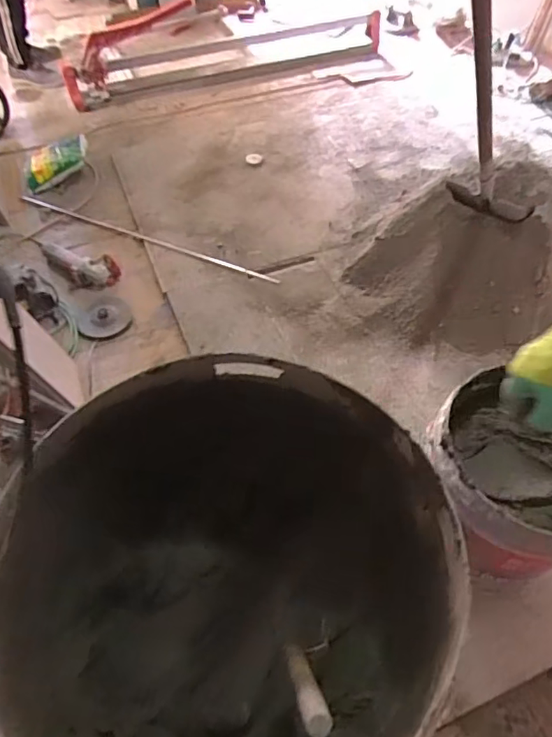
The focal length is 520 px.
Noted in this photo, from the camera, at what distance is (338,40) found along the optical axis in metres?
2.116

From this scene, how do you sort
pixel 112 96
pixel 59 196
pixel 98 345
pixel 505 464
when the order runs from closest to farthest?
pixel 505 464 → pixel 98 345 → pixel 59 196 → pixel 112 96

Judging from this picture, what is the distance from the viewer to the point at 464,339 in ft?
4.415

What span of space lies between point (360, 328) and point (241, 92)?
1.143 meters

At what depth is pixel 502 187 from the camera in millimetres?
1376

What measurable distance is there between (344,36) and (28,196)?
4.688 ft

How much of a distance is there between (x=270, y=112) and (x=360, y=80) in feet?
1.493

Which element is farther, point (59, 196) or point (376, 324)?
point (59, 196)

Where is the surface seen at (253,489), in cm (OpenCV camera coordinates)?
(-4.3, 23.6, 101.9)

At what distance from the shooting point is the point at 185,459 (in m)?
0.986

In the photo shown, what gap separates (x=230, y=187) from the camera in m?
1.686

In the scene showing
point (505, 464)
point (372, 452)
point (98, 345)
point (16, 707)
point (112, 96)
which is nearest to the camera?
point (16, 707)

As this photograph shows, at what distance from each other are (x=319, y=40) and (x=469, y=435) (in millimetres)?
1858

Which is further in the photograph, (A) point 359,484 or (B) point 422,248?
(B) point 422,248

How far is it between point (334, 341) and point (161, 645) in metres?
0.799

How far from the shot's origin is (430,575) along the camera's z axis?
941mm

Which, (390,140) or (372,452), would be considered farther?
(390,140)

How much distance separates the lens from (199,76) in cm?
191.0

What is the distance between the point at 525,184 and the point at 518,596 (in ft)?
3.384

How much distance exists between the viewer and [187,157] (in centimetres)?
173.2

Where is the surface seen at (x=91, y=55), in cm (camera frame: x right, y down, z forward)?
(-62.0, -104.9, 175.3)

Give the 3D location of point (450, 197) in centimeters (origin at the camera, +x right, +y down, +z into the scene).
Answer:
(46.7, -45.7, 139.9)

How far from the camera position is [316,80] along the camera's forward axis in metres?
2.088
